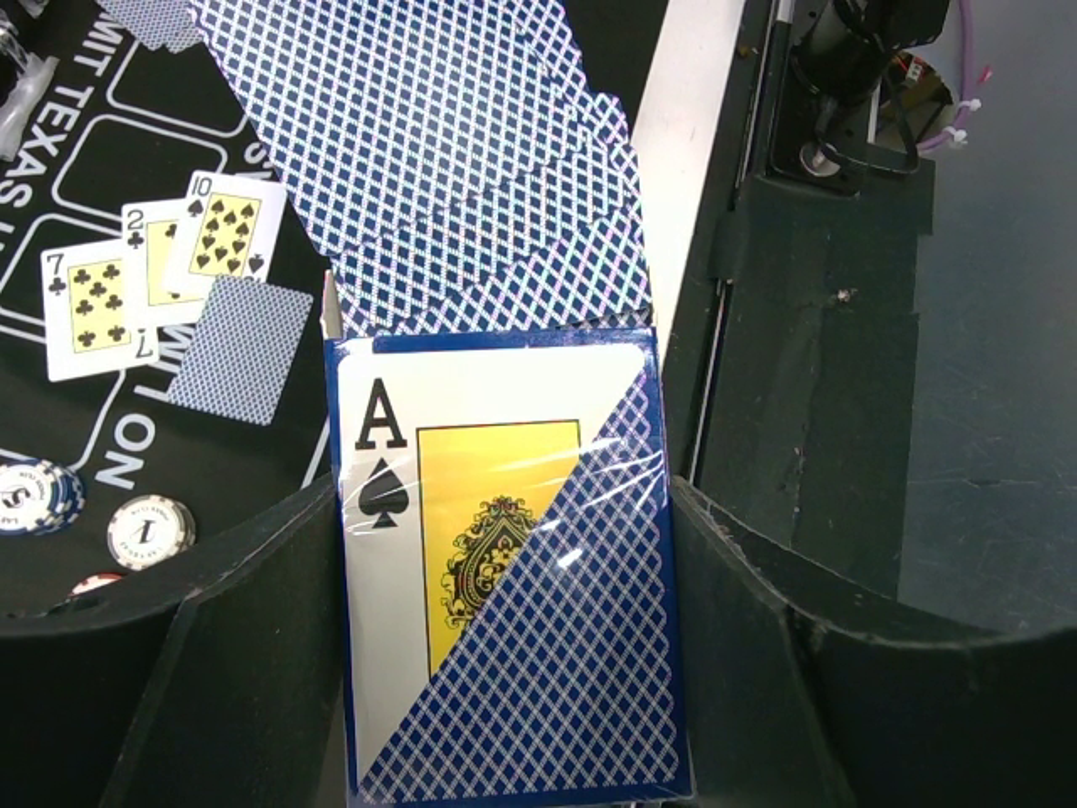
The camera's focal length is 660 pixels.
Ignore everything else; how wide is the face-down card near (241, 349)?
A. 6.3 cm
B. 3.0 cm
A
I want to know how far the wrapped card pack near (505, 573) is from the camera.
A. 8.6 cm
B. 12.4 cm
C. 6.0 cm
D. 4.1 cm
B
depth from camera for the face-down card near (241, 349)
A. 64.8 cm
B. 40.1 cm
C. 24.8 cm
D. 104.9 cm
B
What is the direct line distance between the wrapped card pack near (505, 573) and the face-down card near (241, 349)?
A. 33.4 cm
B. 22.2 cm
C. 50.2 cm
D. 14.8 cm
A
